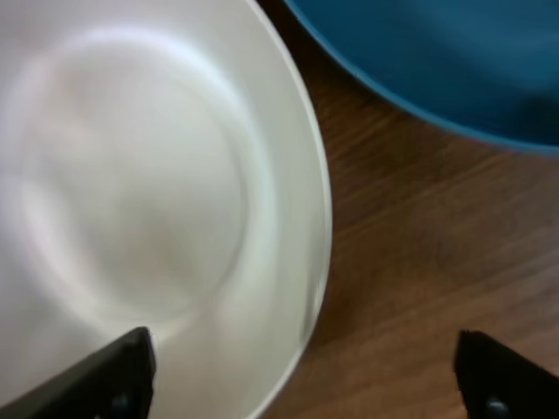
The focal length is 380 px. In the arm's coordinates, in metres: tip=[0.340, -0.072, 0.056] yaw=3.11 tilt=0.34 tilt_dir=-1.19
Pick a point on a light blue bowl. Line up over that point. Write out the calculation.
Light blue bowl: at (539, 75)
Spot straight below the gripper: (337, 271)
Gap right in the picture ≈ 0.075 m
Gap up in the picture ≈ 0.078 m
Picture right, in the arm's axes = (cos(yaw), sin(yaw)) = (cos(3.11), sin(3.11)) = (-1.000, 0.032)
Picture up, in the arm's axes = (-sin(yaw), cos(yaw)) = (-0.032, -1.000)
Move = gap right × picture right + gap up × picture up = 0.075 × (-1.000, 0.032) + 0.078 × (-0.032, -1.000) = (-0.077, -0.076) m
New position = tip + move = (0.340, -0.072) + (-0.077, -0.076) = (0.263, -0.148) m
Distance to move = √((-0.077)² + (-0.076)²) = 0.108 m
Lined up to begin with (within 0.02 m)? 0.108 ≥ 0.02, so no
